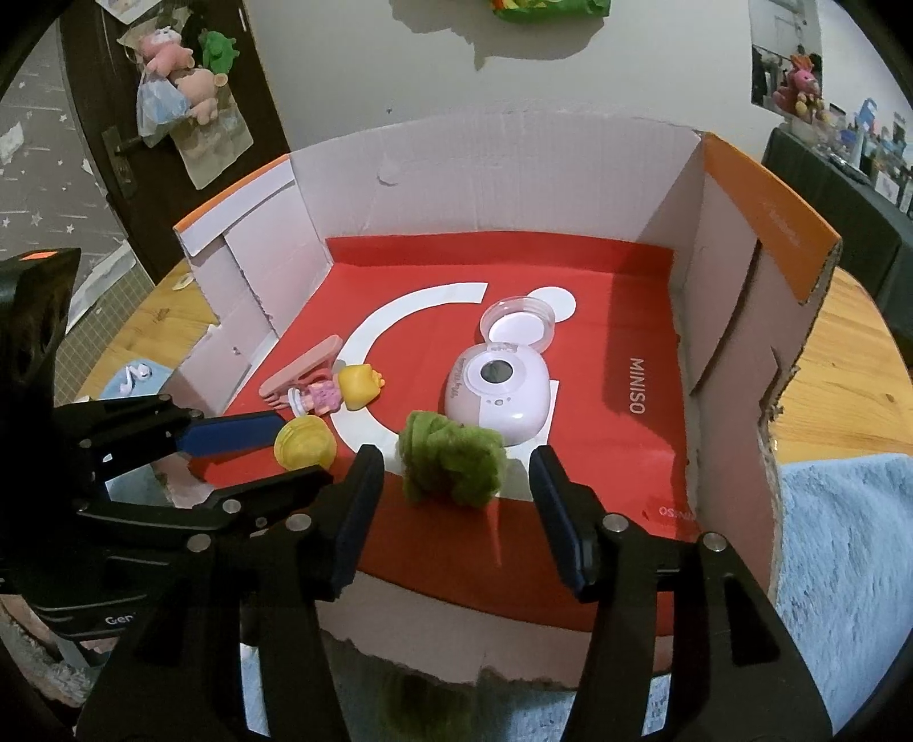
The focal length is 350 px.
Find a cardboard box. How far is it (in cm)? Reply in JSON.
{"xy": [689, 258], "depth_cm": 17.3}
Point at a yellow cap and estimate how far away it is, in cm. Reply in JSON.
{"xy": [306, 442], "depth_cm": 15.1}
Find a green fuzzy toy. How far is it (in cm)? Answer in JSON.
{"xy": [448, 457], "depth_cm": 11.9}
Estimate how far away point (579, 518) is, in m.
0.076
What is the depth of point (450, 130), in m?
0.178
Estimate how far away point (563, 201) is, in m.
0.187
